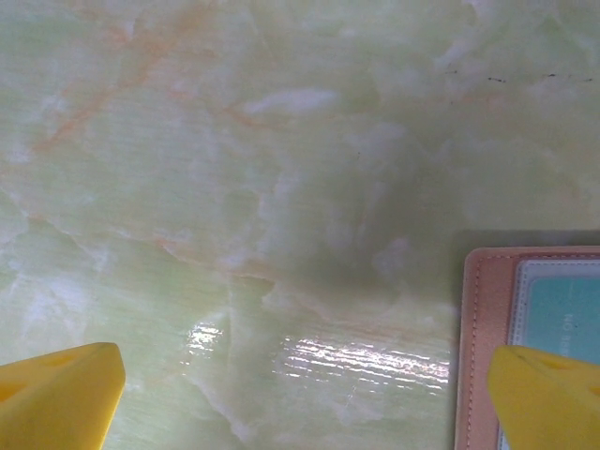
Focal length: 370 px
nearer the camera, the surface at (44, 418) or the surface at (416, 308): The surface at (44, 418).
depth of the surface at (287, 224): 12.6 cm.
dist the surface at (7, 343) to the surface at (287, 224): 11.5 cm.
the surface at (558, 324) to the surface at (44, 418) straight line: 14.9 cm.
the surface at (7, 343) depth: 13.7 cm.
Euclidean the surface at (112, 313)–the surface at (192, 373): 3.7 cm.
